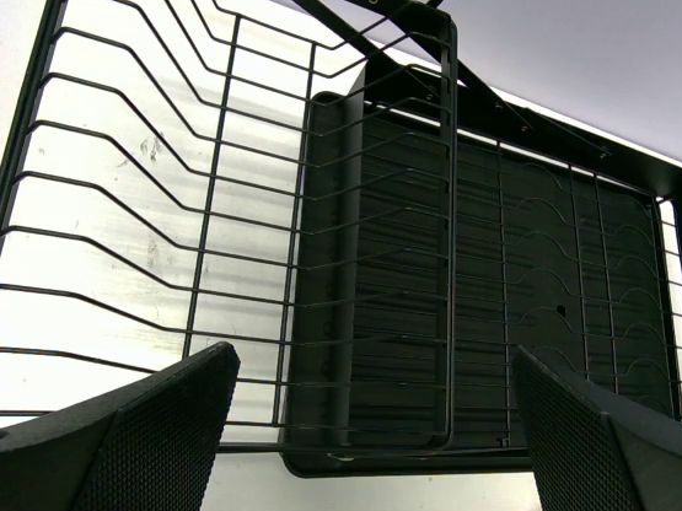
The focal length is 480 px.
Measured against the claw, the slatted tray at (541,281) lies right.
